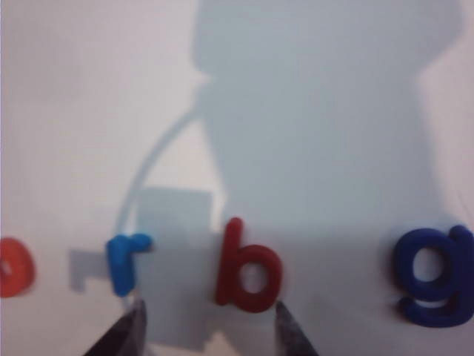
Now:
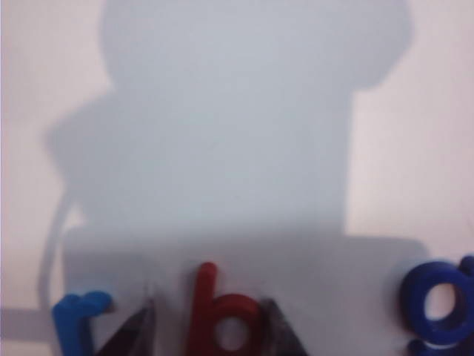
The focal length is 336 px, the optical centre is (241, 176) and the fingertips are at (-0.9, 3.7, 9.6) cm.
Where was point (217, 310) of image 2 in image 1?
[242, 256]
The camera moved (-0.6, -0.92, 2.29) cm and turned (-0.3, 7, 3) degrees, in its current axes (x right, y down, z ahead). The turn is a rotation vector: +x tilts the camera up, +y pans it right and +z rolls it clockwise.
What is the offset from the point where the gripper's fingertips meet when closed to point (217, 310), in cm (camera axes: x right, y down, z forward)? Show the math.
In image 1: (242, 256)
Lens distortion: small
With the camera's turn undone = (242, 256) rotated by (0.3, -7, -3) degrees = (205, 256)
Disparity in y = 256 - 310 = -54 px
Pixels from centre = 256 - 176 = 80 px
Depth = (focal length × move down - pixels from centre × move ahead) / disparity = (336 × (-0.92) - 80 × 2.29) / (-54) = (-309.12 - 183.2) / (-54) = -492.32 / (-54) = 9.1 cm
Right of the camera = (x - centre x) × depth / focal length = (217 - 241) × 9.1 / 336 = -0.6 cm
Down from the camera = (y - centre y) × depth / focal length = (310 - 176) × 9.1 / 336 = 3.6 cm
Offset = (right, down, depth) - fingertips = (-0.6, 3.6, 9.1) - (-0.9, 3.7, 9.6) = (0.3, -0.1, -0.5) cm
If I closed now, would that point be between the fingertips? yes
